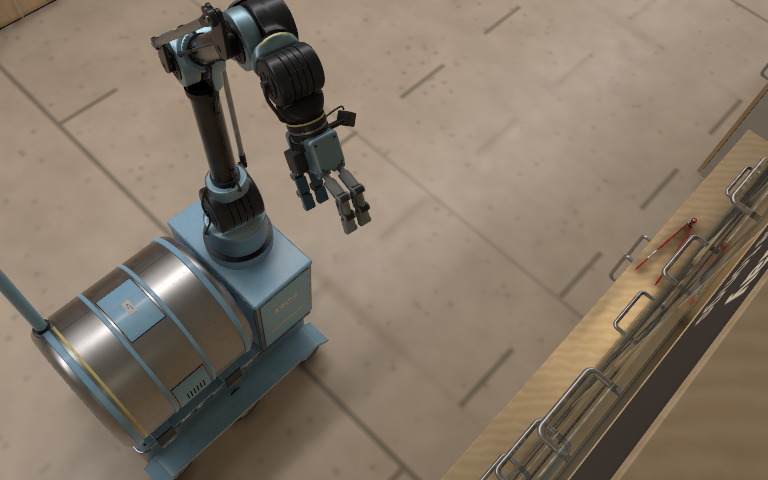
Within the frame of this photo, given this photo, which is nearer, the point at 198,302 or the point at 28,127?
the point at 198,302

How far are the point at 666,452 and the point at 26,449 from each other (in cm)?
228.6

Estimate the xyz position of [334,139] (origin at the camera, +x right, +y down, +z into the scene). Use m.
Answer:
(-0.076, -0.155, 1.054)

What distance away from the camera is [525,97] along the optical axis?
10.510ft

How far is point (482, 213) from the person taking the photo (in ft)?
9.399

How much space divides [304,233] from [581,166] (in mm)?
1258

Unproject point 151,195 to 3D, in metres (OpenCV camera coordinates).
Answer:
(-0.947, -0.181, 2.791)

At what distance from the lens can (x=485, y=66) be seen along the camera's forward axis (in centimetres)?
328.3

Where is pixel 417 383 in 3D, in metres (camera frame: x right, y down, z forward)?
(0.121, 0.519, 2.480)

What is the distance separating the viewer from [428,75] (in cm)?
322.8

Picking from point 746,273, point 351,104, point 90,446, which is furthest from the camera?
point 351,104

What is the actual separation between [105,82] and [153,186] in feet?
2.045

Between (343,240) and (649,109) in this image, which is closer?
(343,240)

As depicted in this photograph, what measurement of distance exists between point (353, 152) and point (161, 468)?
58.57 inches

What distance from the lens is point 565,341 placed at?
1.843 meters

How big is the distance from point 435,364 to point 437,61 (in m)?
1.515

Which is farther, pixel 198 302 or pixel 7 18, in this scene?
pixel 7 18

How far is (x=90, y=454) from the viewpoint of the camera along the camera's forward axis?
227.8 cm

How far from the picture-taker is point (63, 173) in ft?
9.229

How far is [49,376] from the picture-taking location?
2396 millimetres

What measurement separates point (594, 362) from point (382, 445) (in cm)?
87.1

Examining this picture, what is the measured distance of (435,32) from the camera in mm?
3372

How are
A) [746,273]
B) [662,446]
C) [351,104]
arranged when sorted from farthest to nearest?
[351,104]
[746,273]
[662,446]
